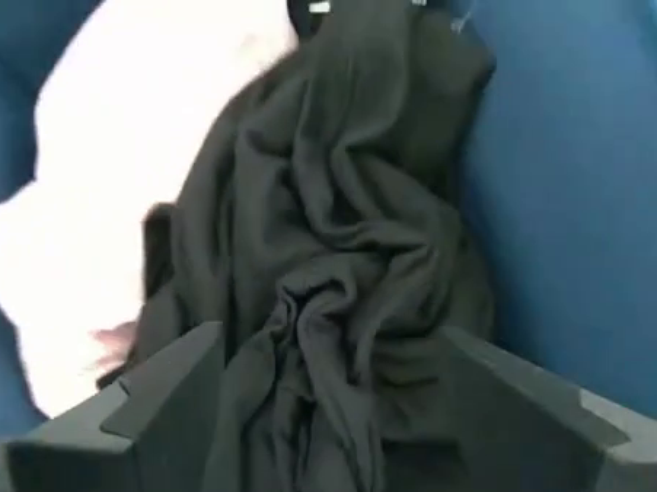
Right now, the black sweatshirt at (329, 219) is 10.7 centimeters from the gripper tips.
